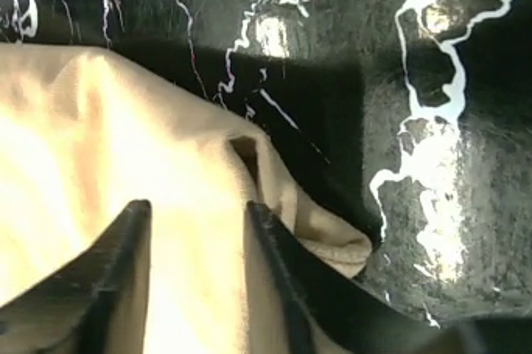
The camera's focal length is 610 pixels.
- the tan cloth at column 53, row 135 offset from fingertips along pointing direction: 7.1 cm
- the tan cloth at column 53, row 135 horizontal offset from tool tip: left by 5.6 cm
